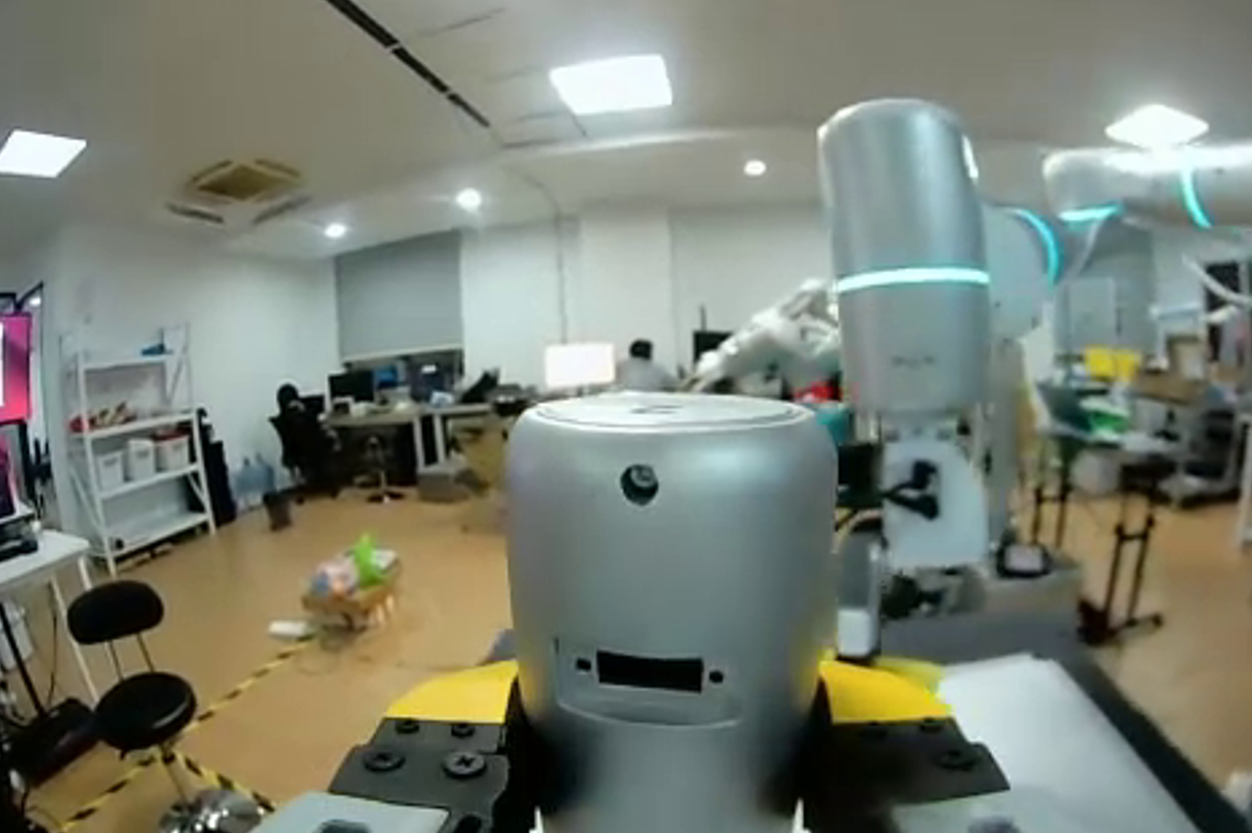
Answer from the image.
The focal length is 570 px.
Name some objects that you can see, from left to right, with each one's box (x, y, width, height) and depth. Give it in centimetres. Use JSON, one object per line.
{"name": "black office chair", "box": [269, 406, 70, 91], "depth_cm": 453.1}
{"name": "computer monitor", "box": [328, 368, 48, 35], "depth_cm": 493.6}
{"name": "computer monitor", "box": [543, 341, 72, 49], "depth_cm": 468.3}

